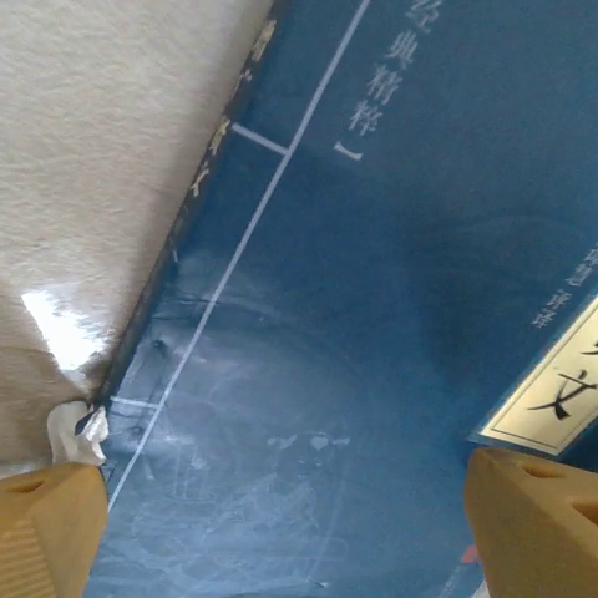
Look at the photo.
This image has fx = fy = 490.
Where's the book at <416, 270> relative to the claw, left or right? Right.
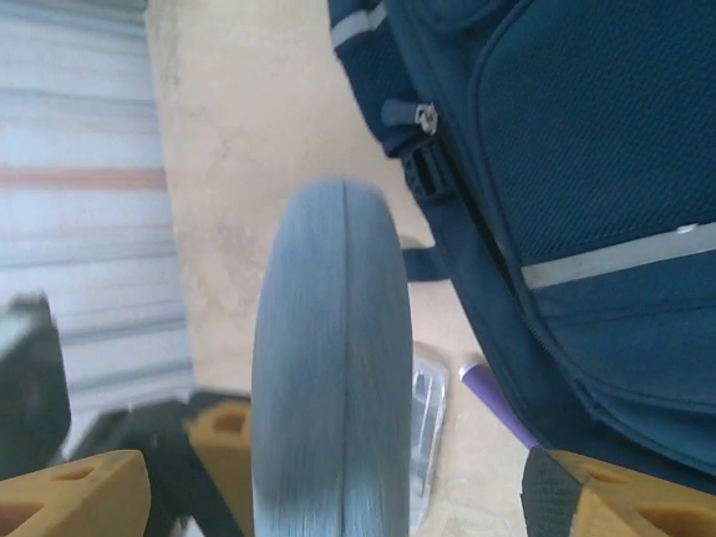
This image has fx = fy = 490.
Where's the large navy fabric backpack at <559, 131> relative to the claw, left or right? Right.
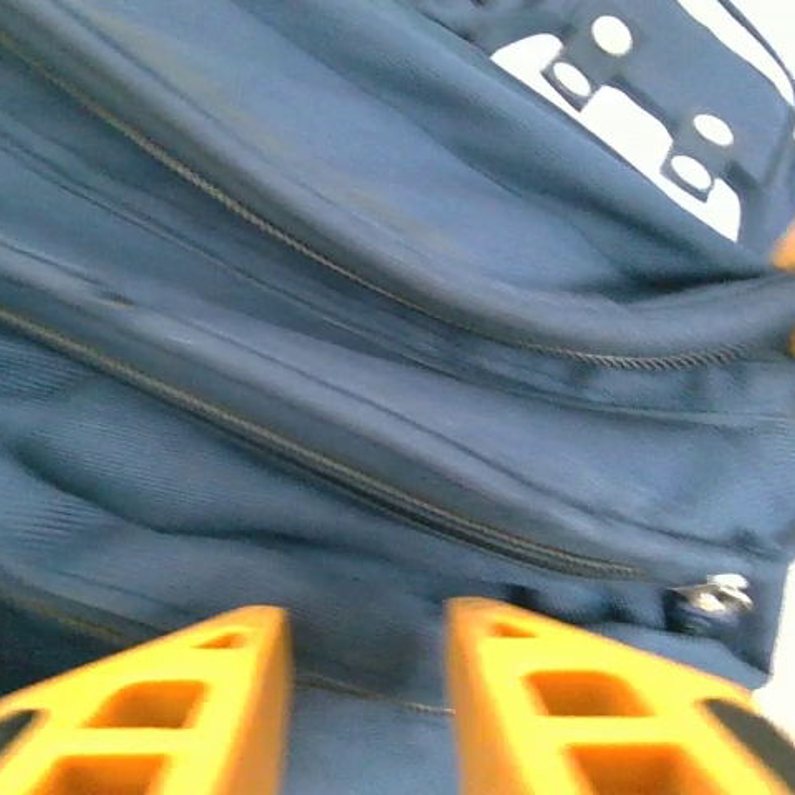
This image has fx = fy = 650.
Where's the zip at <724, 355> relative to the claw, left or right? Right.
